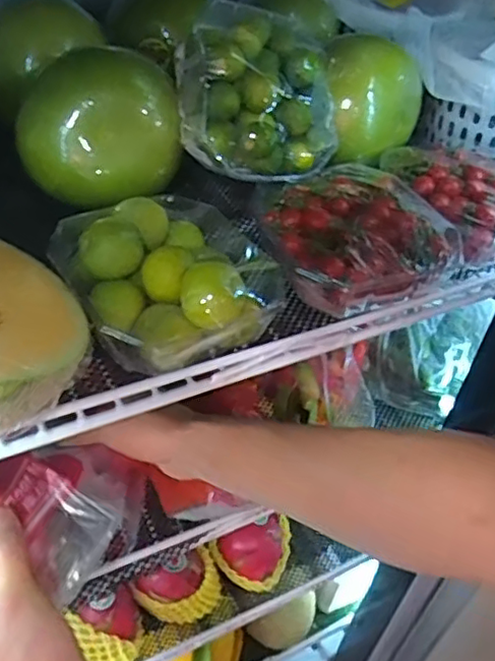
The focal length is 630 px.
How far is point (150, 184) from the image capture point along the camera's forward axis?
50.9cm

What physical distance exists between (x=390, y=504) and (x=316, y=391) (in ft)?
0.657

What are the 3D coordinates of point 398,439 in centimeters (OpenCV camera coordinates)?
(10.1, 7.2, 43.7)

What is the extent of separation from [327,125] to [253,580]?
52.9 cm

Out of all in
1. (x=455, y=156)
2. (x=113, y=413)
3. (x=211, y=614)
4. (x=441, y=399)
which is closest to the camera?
(x=113, y=413)

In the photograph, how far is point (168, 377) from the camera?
41.4cm

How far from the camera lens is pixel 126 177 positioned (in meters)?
0.502

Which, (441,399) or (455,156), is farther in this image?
(441,399)

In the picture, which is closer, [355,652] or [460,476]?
[460,476]

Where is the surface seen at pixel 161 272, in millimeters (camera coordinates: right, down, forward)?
(-58, -40, 421)

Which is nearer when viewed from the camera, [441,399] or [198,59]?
[198,59]

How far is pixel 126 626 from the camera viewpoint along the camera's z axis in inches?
27.86

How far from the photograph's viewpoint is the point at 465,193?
53.7cm

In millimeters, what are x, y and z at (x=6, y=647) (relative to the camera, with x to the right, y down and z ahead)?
(-138, 179, 376)

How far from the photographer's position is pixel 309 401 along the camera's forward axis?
61.9 cm

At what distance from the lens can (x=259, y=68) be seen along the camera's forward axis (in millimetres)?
499

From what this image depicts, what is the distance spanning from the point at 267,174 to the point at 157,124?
10.2 centimetres

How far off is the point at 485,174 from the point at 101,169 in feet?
1.088

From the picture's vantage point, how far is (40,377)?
0.317 m

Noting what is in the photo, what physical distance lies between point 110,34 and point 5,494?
46.5cm

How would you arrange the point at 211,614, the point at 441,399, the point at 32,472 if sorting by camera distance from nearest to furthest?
the point at 32,472 → the point at 441,399 → the point at 211,614

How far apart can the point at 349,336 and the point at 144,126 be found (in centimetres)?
23.4

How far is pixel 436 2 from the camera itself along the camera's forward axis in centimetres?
74.5
